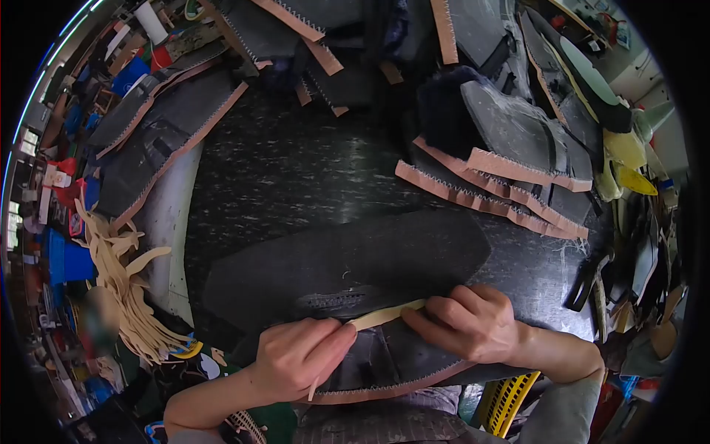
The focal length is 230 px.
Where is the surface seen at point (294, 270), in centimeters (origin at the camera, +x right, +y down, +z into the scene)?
(-5.7, 4.5, 23.2)

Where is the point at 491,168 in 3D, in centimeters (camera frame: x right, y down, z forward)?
(10.8, -4.5, 14.5)

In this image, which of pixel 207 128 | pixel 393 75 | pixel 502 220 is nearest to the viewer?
pixel 393 75

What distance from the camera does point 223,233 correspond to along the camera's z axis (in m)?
0.253

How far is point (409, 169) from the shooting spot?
0.743 ft

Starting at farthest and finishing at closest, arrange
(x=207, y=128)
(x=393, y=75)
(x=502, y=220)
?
(x=207, y=128) → (x=502, y=220) → (x=393, y=75)

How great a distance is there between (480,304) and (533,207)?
130 mm

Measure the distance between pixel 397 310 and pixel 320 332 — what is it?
86 millimetres

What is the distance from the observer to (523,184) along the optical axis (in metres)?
0.189

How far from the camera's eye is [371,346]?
8.97 inches

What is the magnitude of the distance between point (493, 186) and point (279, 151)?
0.809ft

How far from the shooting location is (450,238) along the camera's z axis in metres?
0.221

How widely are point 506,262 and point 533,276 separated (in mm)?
55

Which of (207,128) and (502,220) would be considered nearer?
(502,220)

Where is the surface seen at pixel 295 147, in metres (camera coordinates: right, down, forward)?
(-0.064, -0.097, 0.255)

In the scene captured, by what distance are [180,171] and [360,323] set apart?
336 mm

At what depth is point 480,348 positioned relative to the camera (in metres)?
0.156

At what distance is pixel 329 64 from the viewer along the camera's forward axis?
0.179 m

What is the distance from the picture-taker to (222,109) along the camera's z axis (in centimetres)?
26.2

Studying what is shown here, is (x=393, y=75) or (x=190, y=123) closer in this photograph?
(x=393, y=75)

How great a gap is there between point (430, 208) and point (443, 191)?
2.4 cm

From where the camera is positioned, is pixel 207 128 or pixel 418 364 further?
pixel 207 128

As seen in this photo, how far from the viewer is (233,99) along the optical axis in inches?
10.29
